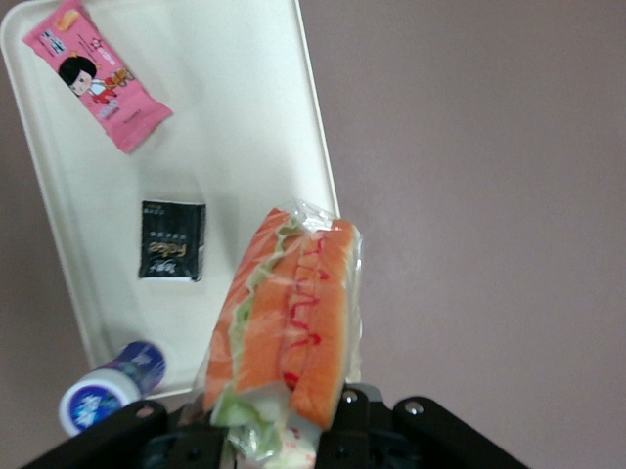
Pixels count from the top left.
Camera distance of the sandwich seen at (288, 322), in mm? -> 116
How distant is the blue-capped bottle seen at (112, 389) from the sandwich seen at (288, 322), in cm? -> 25
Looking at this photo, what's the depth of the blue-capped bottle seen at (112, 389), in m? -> 0.29
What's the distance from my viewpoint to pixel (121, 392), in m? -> 0.29
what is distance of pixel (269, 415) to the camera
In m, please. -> 0.10
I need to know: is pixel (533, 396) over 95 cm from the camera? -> No.
